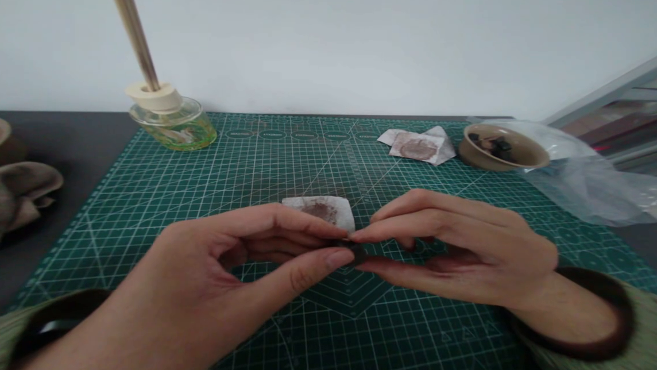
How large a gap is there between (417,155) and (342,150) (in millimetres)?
110

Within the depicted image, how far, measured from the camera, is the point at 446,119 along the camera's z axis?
0.372 m

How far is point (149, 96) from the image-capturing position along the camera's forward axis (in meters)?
0.161

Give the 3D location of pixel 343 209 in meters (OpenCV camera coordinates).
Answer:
(0.016, 0.036, 0.197)

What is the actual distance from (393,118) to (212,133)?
307 mm

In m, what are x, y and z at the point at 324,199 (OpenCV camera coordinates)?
(-0.006, 0.021, 0.203)

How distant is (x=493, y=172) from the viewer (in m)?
0.289

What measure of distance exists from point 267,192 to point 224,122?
0.567 ft

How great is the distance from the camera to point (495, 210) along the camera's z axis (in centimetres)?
10.8

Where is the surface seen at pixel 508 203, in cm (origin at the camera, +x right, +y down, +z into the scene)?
(23.3, 3.1, 25.2)

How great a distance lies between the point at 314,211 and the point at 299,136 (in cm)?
16.0

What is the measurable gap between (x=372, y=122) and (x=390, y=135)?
60mm

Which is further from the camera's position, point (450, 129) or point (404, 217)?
point (450, 129)

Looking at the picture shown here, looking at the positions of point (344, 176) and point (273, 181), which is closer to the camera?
point (273, 181)

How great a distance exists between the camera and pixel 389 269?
0.375ft

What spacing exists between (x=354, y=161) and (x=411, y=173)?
83 mm

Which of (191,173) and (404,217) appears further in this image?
(191,173)

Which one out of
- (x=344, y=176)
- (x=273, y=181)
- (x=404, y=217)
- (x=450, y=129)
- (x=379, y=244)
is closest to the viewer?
(x=404, y=217)

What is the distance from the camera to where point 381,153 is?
10.95 inches

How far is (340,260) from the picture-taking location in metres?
0.097

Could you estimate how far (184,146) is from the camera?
0.209 meters

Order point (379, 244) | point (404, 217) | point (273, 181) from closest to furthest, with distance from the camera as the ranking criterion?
point (404, 217) → point (379, 244) → point (273, 181)

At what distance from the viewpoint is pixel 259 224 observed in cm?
9.4
